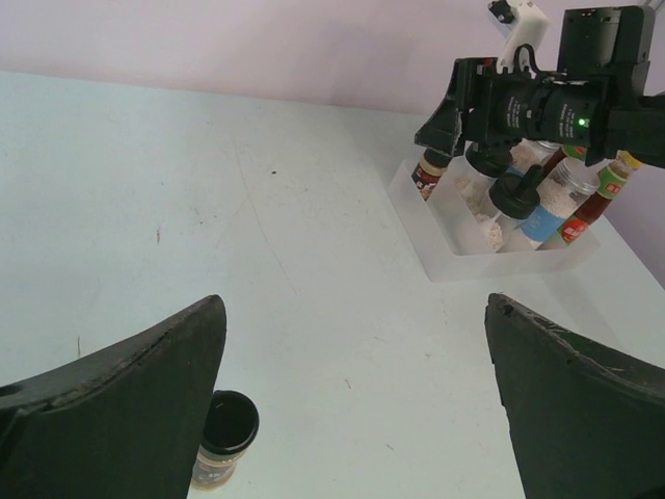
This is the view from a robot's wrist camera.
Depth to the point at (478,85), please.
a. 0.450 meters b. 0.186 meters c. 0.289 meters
a.
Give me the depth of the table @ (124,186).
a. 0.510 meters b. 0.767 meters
a.
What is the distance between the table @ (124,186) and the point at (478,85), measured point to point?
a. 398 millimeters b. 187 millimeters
a.
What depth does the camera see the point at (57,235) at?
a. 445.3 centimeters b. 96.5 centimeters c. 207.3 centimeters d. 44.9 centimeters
d.
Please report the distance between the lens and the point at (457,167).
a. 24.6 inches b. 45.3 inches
a.
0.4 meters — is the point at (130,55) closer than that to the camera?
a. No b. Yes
a.
